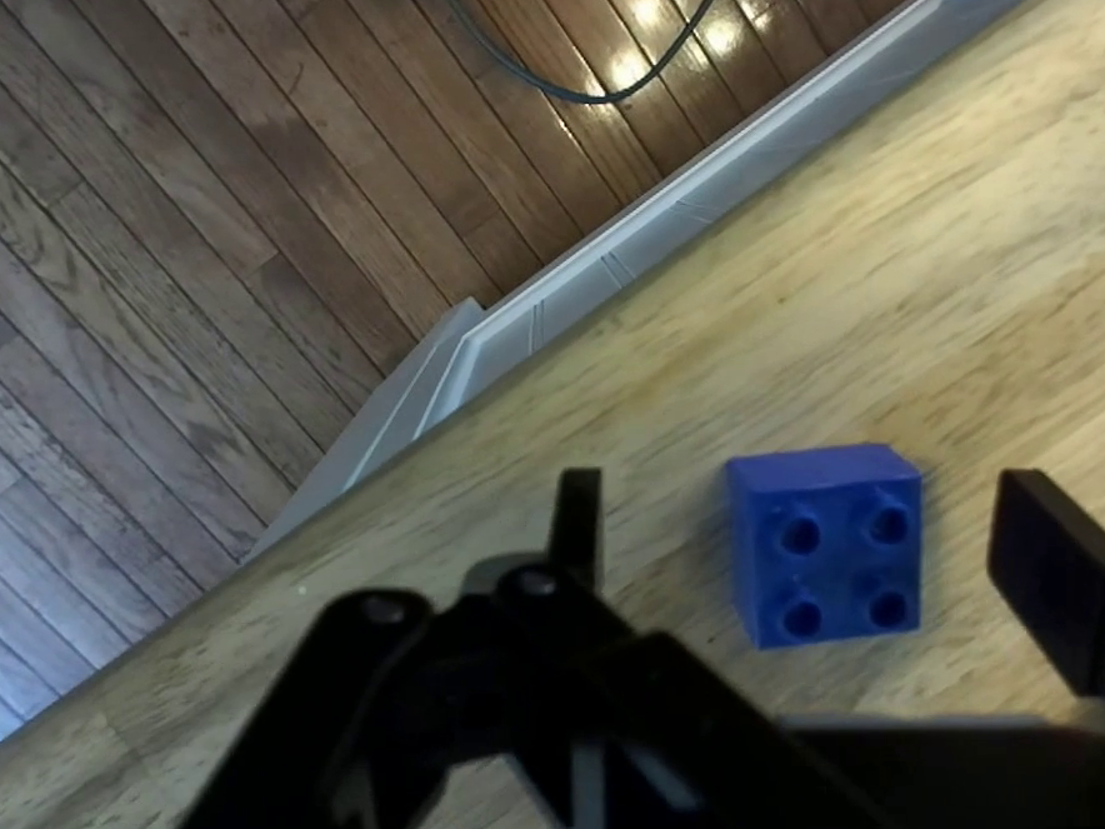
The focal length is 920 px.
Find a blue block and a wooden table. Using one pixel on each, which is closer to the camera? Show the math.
Blue block: pixel (825, 560), depth ≈ 15.9 cm
Wooden table: pixel (1078, 321), depth ≈ 17.9 cm
Compare the depths: 15.9 < 17.9
Closer to the camera: blue block
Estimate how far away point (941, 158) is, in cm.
17.1
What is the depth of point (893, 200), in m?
0.17
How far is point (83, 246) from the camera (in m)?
1.02
